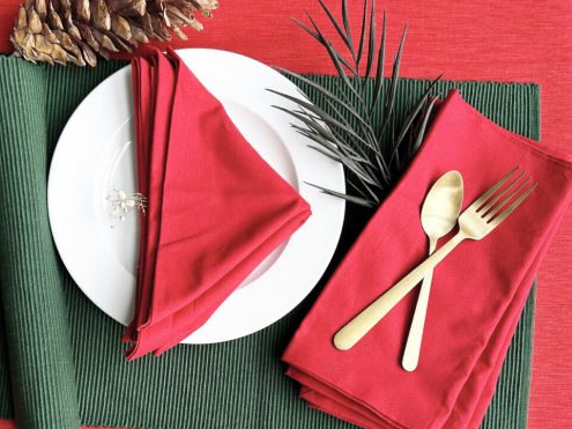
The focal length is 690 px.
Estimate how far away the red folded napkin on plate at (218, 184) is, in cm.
64.0
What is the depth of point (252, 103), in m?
0.66
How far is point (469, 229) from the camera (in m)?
0.67
